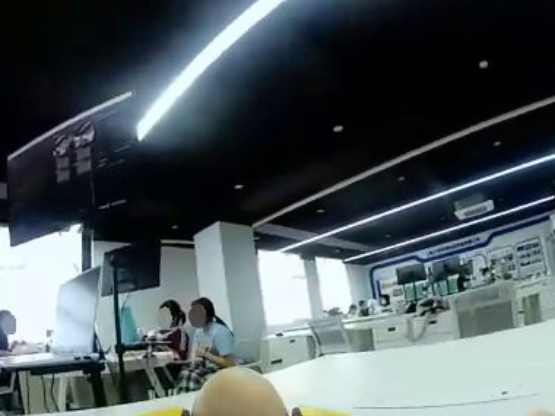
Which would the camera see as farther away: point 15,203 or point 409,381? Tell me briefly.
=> That's point 15,203.
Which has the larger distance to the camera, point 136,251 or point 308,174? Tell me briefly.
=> It's point 308,174.
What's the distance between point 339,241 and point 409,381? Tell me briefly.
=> Around 5.22 metres.
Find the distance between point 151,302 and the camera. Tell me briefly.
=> I'd estimate 4.53 metres.
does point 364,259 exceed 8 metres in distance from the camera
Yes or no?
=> no
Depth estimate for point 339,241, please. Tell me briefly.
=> The camera is 5.61 metres from point 339,241.
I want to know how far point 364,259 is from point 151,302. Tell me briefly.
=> Around 3.91 metres, point to point.
